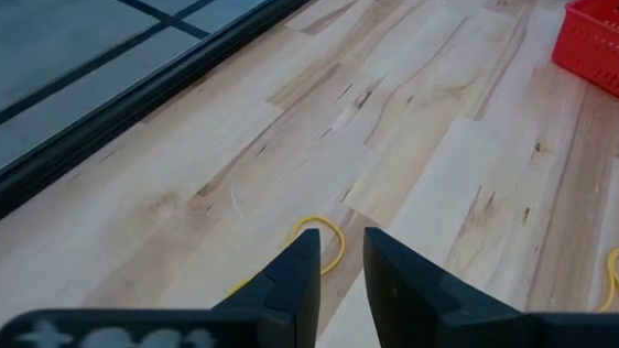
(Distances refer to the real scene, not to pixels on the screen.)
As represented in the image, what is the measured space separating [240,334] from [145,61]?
1.983 metres

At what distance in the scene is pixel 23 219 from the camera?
9.80 inches

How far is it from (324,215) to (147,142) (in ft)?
0.527

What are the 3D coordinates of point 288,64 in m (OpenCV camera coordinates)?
(-0.022, -0.112, 0.369)

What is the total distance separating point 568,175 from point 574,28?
6.60 inches

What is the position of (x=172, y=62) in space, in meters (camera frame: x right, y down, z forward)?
(-0.129, -0.105, 0.339)

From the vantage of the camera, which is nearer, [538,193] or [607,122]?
[538,193]

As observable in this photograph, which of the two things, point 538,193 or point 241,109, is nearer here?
point 538,193

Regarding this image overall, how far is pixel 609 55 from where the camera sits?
0.339 meters

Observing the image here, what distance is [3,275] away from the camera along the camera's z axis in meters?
0.224

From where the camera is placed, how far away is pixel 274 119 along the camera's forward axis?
1.046 feet

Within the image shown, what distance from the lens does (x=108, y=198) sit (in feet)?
0.860

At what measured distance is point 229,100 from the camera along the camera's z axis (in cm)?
33.2

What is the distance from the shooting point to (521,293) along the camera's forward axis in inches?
8.88

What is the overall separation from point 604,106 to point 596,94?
0.058ft

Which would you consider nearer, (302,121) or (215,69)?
(302,121)

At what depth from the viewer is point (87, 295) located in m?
0.218
